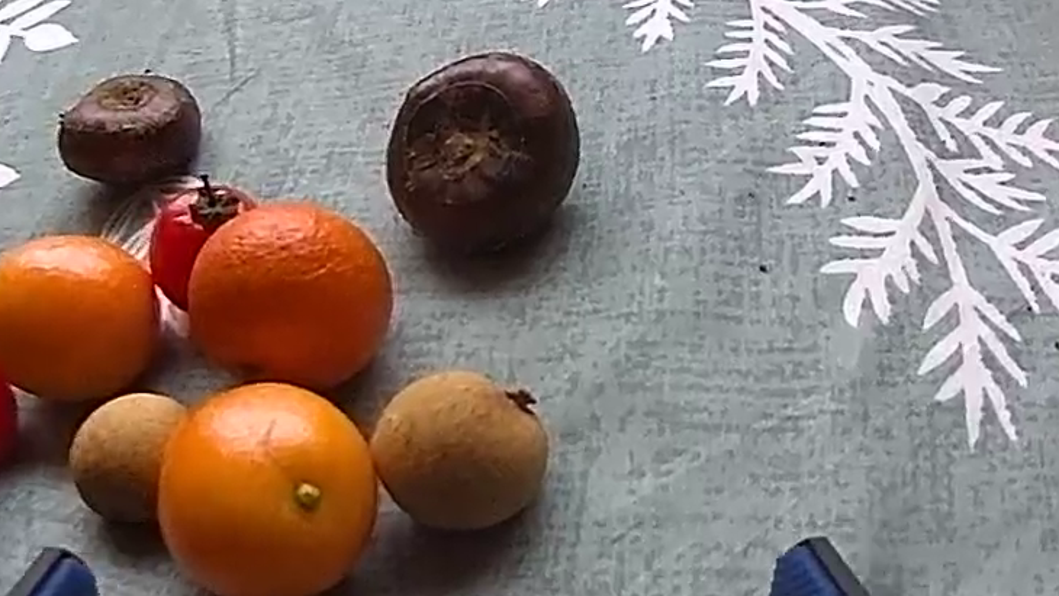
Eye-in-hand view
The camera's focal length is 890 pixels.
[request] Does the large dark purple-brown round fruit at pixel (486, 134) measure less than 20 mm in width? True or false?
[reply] False
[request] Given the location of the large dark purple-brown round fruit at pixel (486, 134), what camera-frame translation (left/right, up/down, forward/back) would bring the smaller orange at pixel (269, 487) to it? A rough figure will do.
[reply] 36 mm to the right / 63 mm up / 53 mm forward
